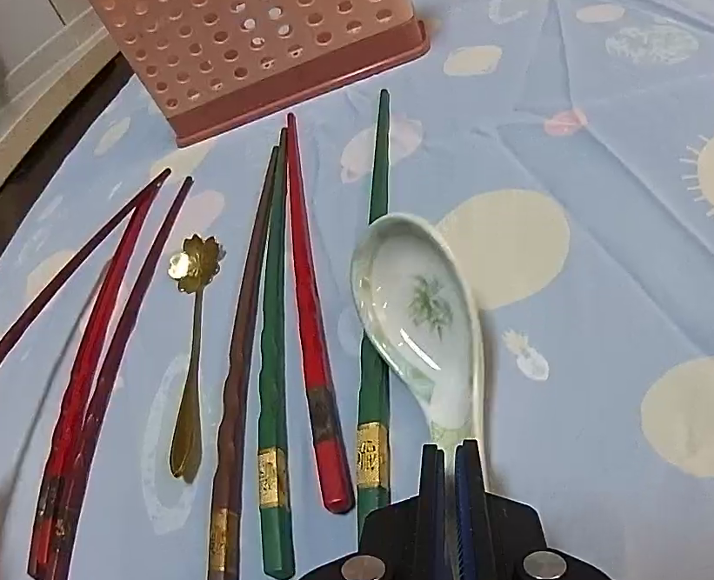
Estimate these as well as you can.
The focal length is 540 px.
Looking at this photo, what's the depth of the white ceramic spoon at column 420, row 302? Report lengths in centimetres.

Looks like 15.9 cm.

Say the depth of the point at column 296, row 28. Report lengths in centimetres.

Around 29.6 cm.

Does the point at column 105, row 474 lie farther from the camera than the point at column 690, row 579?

yep

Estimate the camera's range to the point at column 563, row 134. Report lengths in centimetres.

Its depth is about 20.7 cm.

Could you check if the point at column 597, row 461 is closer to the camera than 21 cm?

yep

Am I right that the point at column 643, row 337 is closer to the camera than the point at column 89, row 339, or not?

yep

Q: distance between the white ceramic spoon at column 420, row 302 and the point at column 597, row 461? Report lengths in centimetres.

It's about 6.9 cm.

